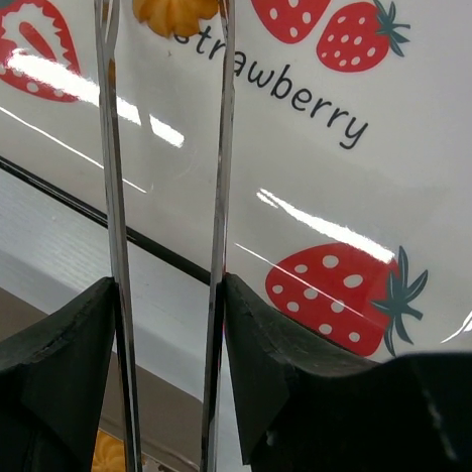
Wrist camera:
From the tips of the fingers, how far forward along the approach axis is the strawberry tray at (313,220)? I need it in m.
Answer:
0.057 meters
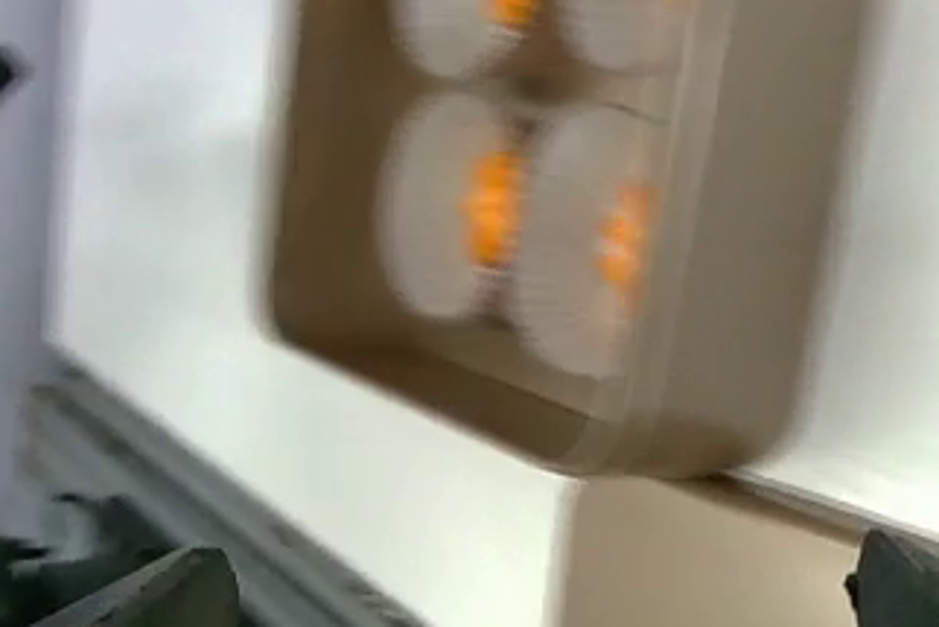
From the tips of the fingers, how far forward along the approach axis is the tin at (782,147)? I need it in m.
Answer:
0.124 meters
